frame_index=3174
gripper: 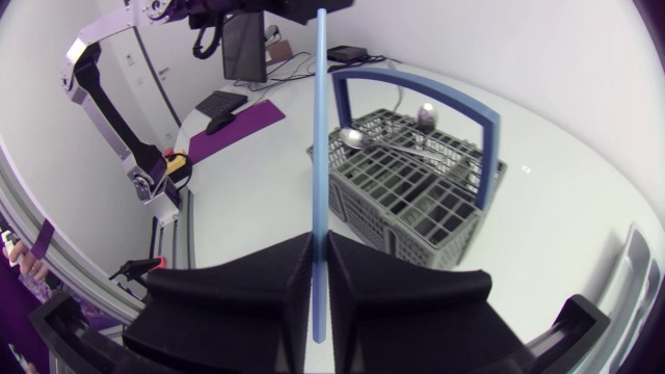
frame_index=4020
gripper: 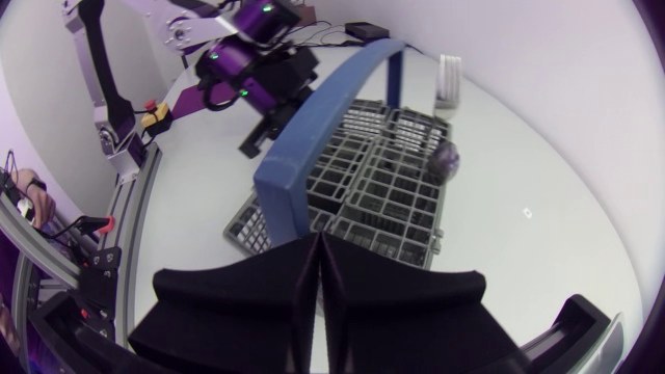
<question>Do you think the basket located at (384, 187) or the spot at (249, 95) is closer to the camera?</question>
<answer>The basket located at (384, 187).</answer>
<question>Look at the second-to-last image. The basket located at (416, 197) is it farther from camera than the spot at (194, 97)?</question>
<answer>No.</answer>
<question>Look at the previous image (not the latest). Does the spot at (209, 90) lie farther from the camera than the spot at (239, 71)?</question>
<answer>Yes.</answer>
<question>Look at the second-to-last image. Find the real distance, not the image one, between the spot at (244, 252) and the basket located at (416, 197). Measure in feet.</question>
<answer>0.9 ft.</answer>
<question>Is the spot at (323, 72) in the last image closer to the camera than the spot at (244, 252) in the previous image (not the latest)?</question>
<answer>No.</answer>
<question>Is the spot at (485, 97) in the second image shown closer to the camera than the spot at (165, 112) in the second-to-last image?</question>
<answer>Yes.</answer>
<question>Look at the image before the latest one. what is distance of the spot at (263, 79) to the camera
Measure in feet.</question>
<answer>2.9 ft.</answer>
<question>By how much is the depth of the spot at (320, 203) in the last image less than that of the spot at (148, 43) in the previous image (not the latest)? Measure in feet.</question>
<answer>5.3 ft.</answer>
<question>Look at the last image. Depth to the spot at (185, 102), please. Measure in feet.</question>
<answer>2.1 ft.</answer>
